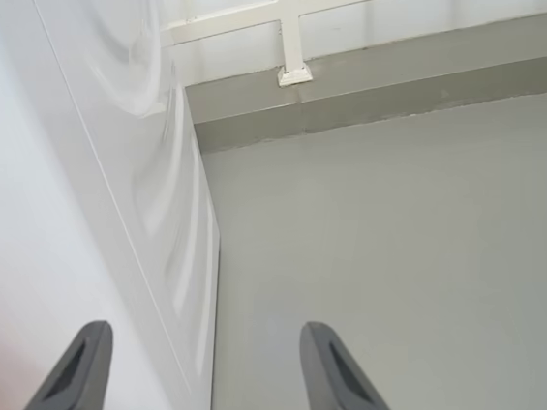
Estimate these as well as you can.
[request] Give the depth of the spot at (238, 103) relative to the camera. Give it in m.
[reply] 1.005
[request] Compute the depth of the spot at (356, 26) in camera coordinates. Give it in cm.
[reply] 108.9
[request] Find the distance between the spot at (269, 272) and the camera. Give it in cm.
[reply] 69.6
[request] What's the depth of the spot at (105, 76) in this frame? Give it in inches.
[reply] 12.8
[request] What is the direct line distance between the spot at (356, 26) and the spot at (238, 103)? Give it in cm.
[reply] 30.7
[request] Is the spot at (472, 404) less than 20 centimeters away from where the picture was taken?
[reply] Nope
